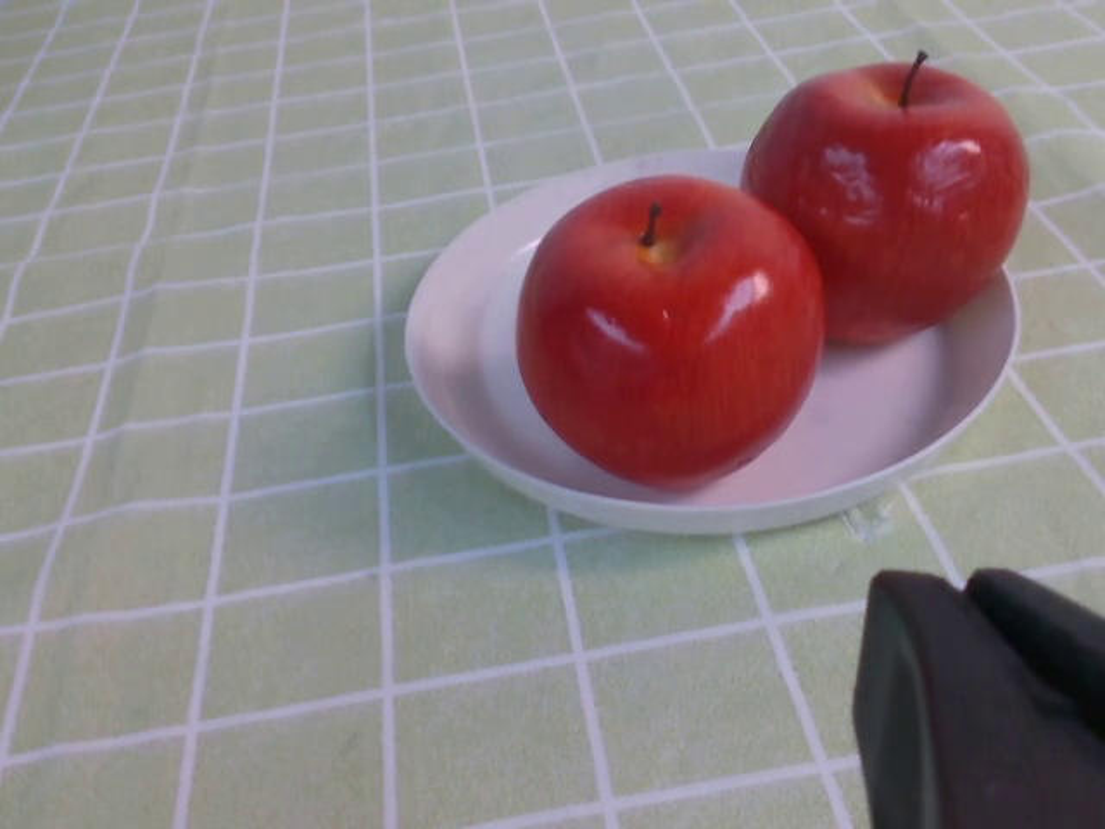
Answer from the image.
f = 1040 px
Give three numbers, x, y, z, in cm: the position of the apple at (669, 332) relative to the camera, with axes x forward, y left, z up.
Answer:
(24.4, -2.8, 2.5)
